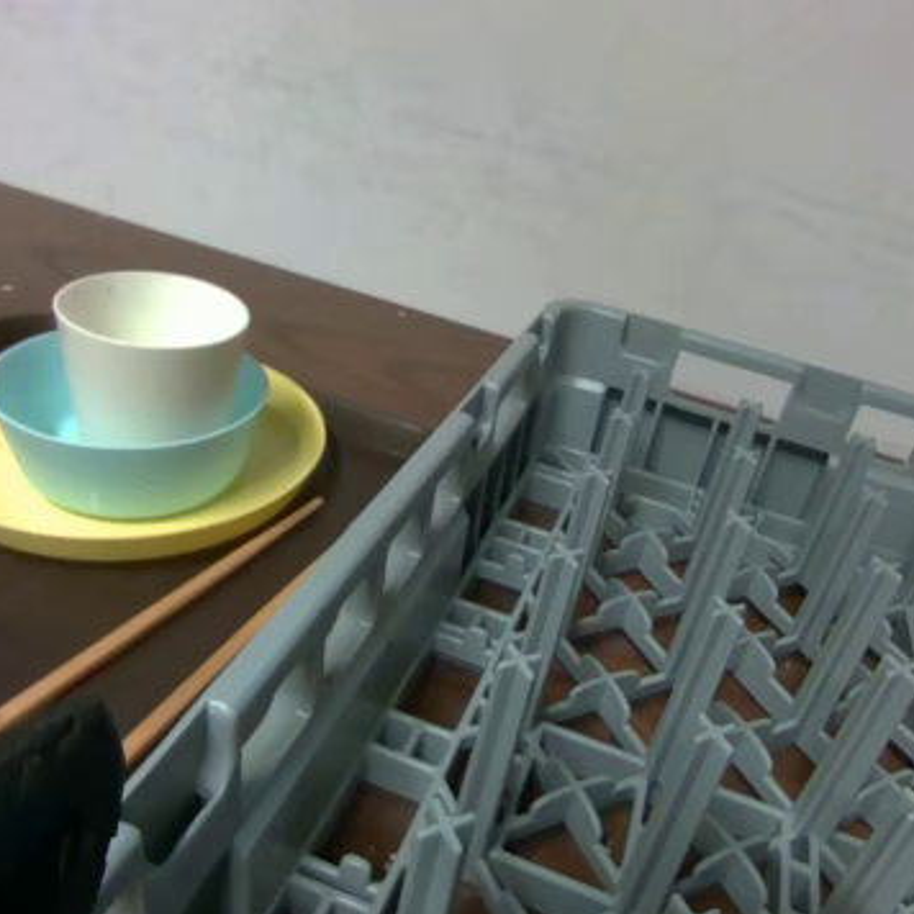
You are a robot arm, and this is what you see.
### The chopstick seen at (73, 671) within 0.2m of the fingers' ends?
No.

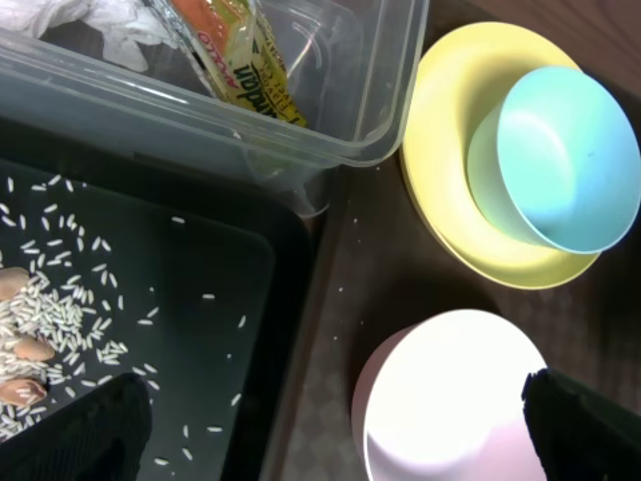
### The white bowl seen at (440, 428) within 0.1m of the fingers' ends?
No.

